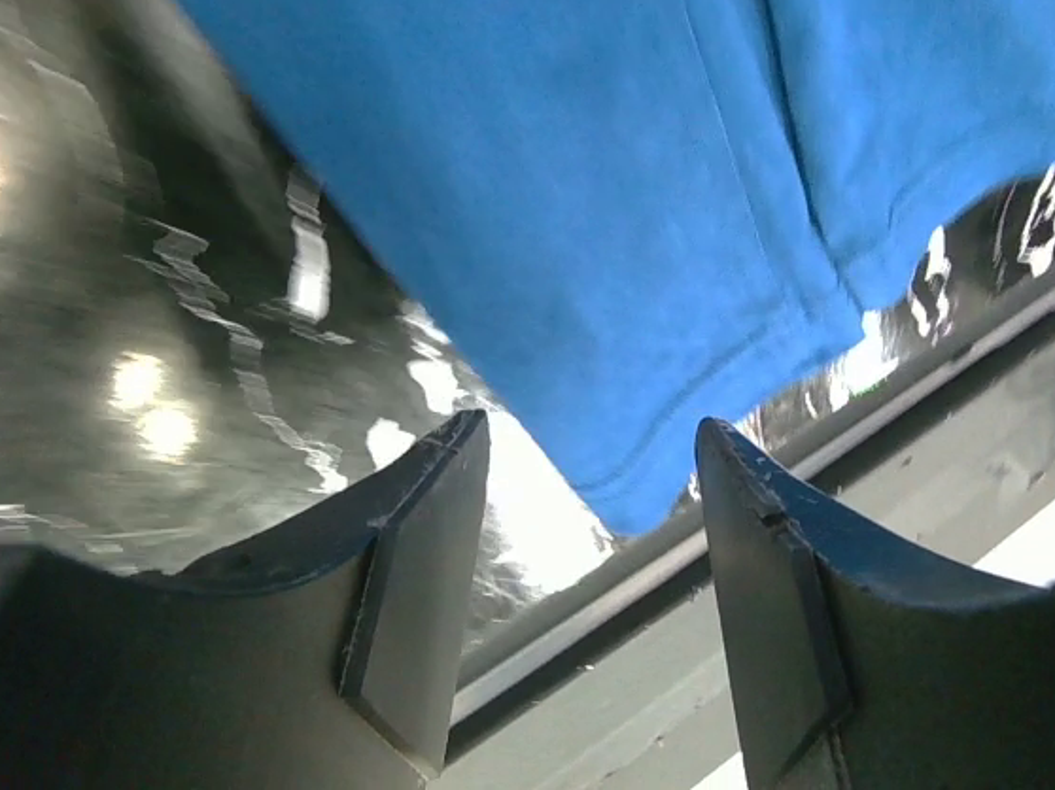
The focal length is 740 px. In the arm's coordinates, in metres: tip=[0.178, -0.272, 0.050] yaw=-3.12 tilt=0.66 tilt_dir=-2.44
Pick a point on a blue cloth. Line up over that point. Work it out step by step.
Blue cloth: at (657, 129)
Where the gripper would land: (527, 374)
Gap right in the picture ≈ 0.032 m
Gap up in the picture ≈ 0.053 m
Picture right, in the arm's axes = (cos(yaw), sin(yaw)) = (cos(-3.12), sin(-3.12)) = (-1.000, -0.022)
Picture up, in the arm's axes = (-sin(yaw), cos(yaw)) = (0.022, -1.000)
Move = gap right × picture right + gap up × picture up = 0.032 × (-1.000, -0.022) + 0.053 × (0.022, -1.000) = (-0.031, -0.054) m
New position = tip + move = (0.178, -0.272) + (-0.031, -0.054) = (0.147, -0.326) m
Length of the move = √((-0.031)² + (-0.054)²) = 0.062 m
Lined up already (within 0.02 m)? 0.062 ≥ 0.02, so no
